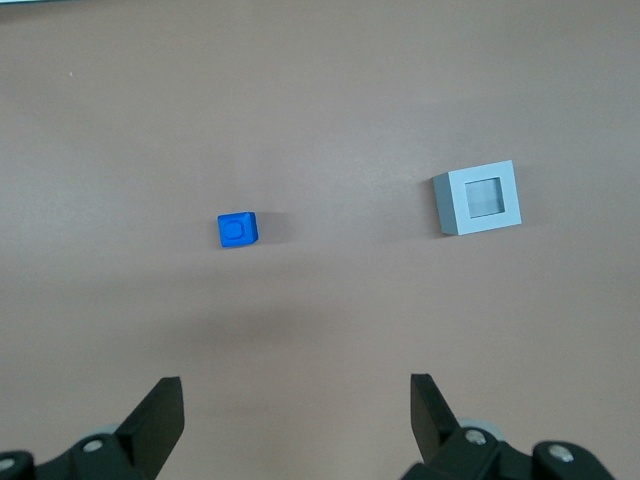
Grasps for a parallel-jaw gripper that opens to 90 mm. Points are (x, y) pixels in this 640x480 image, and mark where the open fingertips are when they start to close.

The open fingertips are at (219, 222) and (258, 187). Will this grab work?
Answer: No

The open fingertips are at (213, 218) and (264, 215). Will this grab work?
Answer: Yes

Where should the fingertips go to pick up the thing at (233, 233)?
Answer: [[217, 231], [262, 227]]

